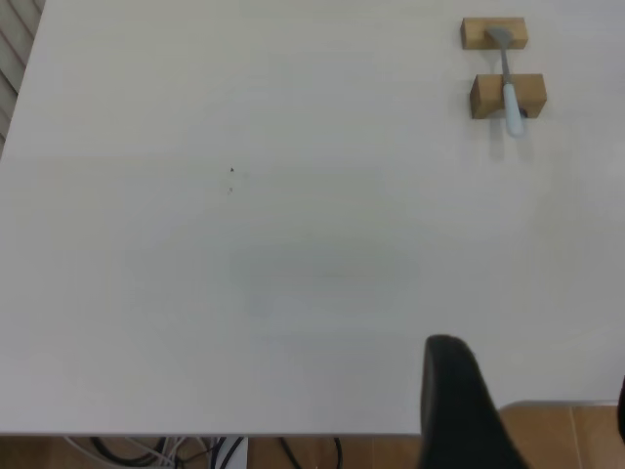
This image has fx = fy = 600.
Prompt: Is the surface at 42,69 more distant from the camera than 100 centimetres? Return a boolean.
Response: false

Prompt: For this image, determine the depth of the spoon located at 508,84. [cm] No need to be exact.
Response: about 55 centimetres

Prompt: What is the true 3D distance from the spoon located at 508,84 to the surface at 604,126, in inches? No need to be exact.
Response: about 4 inches

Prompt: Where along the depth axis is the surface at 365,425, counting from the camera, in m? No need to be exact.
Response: about 0.46 metres

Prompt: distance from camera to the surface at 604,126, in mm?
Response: about 573 millimetres

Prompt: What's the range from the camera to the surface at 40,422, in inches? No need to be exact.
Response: about 18 inches

